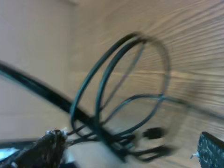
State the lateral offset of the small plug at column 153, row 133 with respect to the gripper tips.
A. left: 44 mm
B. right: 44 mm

B

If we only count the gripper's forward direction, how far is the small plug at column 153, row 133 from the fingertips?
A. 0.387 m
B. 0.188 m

B

